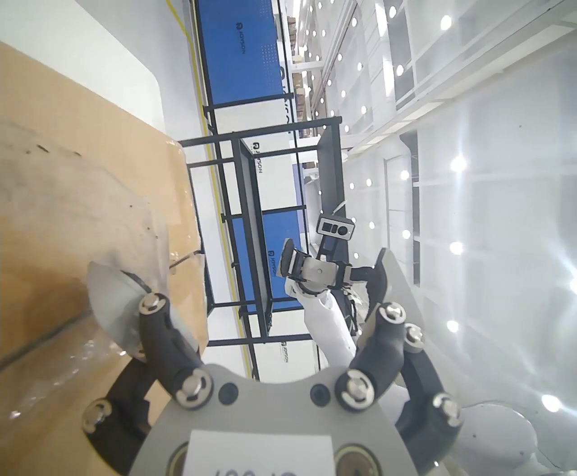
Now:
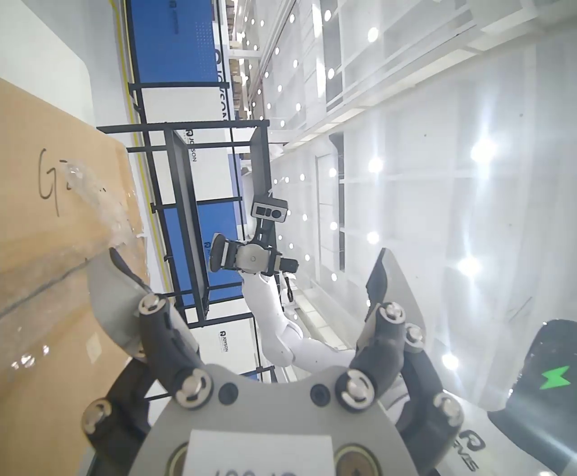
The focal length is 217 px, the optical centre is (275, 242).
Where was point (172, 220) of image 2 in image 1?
[239, 230]
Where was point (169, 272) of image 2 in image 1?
[236, 280]
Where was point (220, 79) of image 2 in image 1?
[284, 92]
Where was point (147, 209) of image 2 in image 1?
[218, 219]
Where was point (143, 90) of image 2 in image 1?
[216, 111]
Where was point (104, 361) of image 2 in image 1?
hidden
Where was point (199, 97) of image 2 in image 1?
[264, 111]
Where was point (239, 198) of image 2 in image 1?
[302, 207]
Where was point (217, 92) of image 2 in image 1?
[282, 104]
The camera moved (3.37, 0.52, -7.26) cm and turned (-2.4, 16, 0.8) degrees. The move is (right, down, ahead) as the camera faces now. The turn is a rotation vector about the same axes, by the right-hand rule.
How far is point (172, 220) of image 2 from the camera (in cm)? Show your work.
Same point in image 1: (239, 230)
Lens distortion: small
Corrected for the turn = (239, 230) rotated by (2.4, -16, -0.8) degrees = (171, 220)
Parallax in x = 171 - 172 = -1 px, too small to triangulate
Depth by eye ≈ 281.1 cm
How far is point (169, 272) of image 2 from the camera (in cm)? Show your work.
Same point in image 1: (236, 280)
Lens distortion: small
Corrected for the turn = (236, 280) rotated by (2.4, -16, -0.8) degrees = (169, 275)
Parallax in y = 275 - 272 = 3 px, too small to triangulate
Depth by eye ≈ 303.2 cm
